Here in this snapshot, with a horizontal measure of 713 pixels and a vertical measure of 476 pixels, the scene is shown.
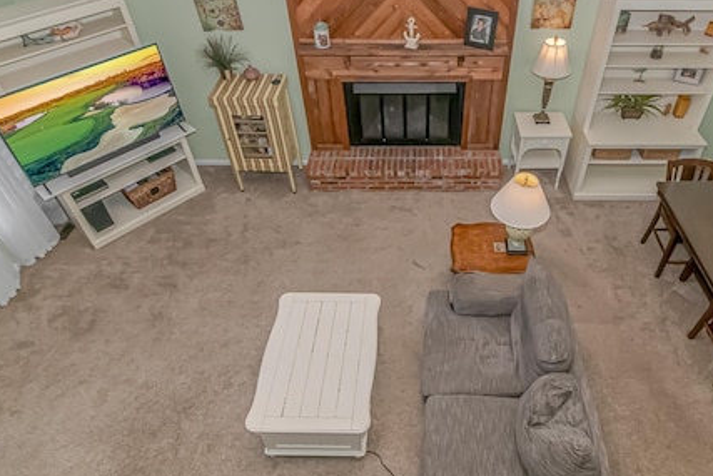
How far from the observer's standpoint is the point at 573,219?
193 inches

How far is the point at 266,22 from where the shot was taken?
4.74 meters

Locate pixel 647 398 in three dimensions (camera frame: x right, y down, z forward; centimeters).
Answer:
(212, 116, 351)

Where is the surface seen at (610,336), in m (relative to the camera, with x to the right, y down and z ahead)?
(2.05, 0.79, 3.90)

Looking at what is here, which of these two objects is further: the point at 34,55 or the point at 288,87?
the point at 288,87

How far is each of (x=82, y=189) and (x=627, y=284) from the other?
16.6 ft

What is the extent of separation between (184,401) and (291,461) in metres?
0.95

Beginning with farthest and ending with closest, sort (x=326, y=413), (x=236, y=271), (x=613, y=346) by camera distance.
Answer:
1. (x=236, y=271)
2. (x=613, y=346)
3. (x=326, y=413)

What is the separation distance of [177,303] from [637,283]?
13.2 ft

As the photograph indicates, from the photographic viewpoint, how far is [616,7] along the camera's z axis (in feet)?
12.6

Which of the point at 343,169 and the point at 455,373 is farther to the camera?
the point at 343,169

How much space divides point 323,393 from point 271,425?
1.14 feet

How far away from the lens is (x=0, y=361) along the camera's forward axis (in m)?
4.34

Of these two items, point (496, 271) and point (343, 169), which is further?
point (343, 169)

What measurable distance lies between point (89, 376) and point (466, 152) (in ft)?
12.9

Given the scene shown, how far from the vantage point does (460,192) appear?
533cm

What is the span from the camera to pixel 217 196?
561 cm

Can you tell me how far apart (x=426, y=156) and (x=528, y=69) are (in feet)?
4.53

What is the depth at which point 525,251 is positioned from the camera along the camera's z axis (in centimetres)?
393

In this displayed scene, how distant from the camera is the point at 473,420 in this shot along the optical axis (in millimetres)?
3042

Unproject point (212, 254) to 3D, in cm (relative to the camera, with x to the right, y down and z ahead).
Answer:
(-133, 14, 499)

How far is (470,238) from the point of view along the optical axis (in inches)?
163

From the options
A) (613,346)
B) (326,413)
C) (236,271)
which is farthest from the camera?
(236,271)
